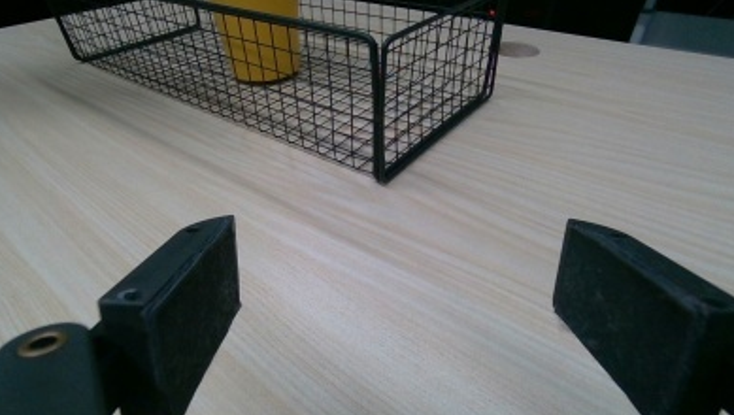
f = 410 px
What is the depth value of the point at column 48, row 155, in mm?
approx. 259 mm

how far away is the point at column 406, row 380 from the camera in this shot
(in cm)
approx. 13.9 cm

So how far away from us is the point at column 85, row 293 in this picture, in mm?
approx. 169 mm

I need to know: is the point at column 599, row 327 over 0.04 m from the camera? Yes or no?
yes

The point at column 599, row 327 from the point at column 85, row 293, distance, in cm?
approx. 18.7 cm

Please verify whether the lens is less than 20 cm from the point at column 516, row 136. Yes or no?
no

